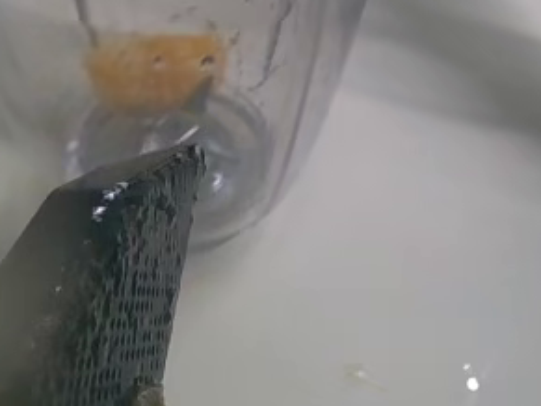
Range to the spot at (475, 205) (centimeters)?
31.3
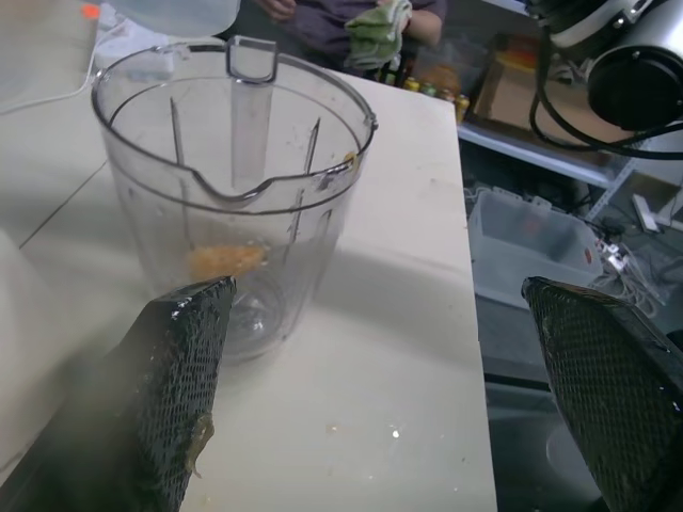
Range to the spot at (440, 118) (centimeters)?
65.8
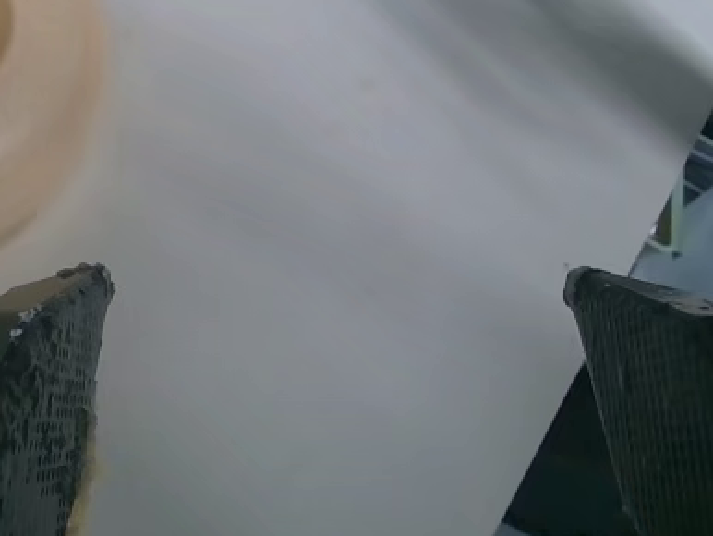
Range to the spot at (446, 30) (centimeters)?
29.3
